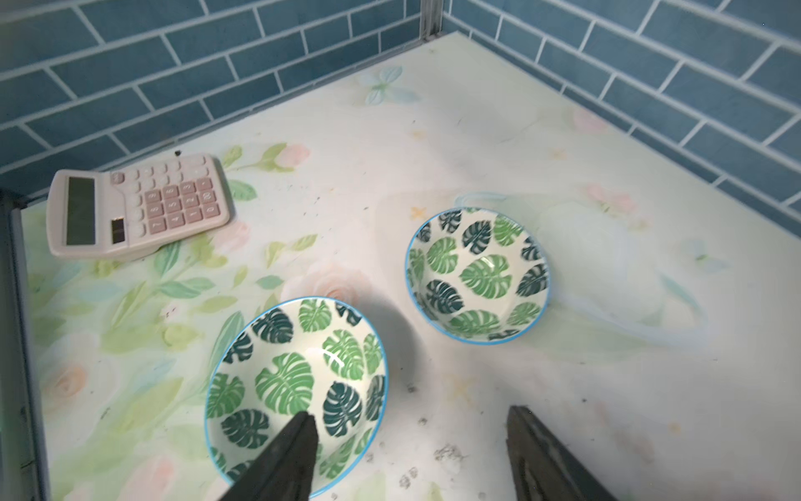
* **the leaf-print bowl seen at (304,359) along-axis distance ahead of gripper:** 12.2 cm.
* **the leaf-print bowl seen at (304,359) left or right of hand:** Left.
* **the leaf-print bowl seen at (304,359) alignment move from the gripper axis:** Left: 8.7 cm, then down: 10.0 cm.
